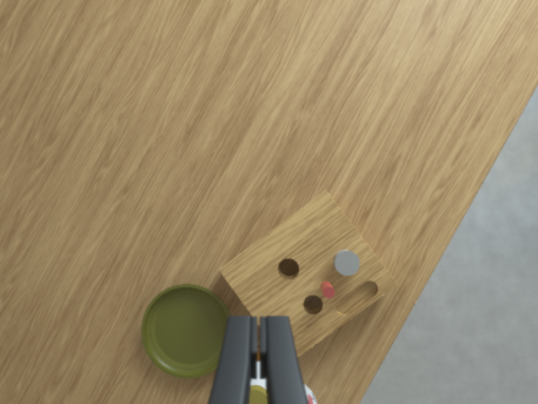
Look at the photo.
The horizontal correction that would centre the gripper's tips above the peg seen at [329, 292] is 7.0 cm.
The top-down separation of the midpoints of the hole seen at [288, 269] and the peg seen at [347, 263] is 7.8 cm.
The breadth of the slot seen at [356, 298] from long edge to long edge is 2.2 cm.
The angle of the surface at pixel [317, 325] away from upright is 90 deg.
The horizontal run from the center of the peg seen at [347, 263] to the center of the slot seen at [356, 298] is 5.2 cm.
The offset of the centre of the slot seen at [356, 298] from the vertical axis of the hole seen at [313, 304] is 6.1 cm.
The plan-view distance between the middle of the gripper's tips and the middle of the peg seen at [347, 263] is 8.4 cm.
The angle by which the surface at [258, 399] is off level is 1 deg.
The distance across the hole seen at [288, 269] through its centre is 3.0 cm.
